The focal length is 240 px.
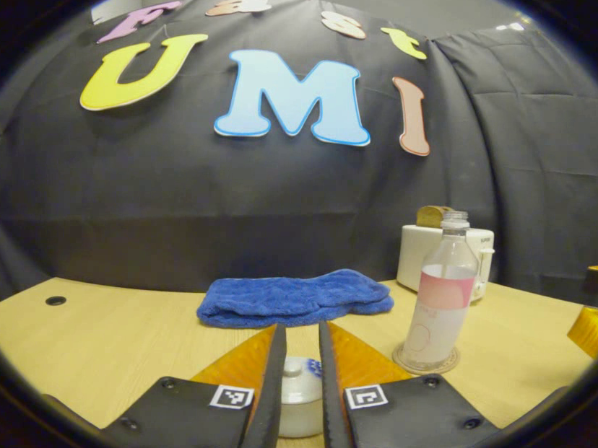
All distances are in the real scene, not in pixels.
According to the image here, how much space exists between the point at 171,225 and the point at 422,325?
47.8cm

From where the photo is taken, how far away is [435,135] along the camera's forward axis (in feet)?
1.979

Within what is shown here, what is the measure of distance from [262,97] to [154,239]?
43.8 cm

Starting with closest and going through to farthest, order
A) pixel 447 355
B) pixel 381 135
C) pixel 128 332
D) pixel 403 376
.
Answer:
pixel 403 376 → pixel 447 355 → pixel 128 332 → pixel 381 135

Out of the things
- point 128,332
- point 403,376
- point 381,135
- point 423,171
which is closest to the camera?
point 403,376

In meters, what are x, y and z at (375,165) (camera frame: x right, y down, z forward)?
(0.196, -0.170, 0.548)

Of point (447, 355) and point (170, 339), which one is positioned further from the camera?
point (170, 339)

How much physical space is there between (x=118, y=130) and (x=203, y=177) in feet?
0.876

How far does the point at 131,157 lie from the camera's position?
391 millimetres

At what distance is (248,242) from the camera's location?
1.588 feet

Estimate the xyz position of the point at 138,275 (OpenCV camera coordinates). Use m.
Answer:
(-0.367, 0.131, 0.422)

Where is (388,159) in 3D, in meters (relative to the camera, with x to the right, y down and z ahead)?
(0.235, -0.196, 0.557)

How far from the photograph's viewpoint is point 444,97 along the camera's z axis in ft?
1.986

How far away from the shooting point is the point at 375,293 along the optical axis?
39.5cm

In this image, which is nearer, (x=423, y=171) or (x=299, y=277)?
(x=299, y=277)

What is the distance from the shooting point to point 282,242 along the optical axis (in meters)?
0.503

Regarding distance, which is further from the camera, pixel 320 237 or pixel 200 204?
pixel 320 237

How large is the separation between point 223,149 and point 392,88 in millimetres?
549

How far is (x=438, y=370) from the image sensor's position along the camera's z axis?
0.178m

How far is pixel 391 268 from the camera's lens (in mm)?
589

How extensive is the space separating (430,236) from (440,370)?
318 mm

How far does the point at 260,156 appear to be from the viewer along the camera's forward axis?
0.473 m

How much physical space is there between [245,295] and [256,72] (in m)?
0.582
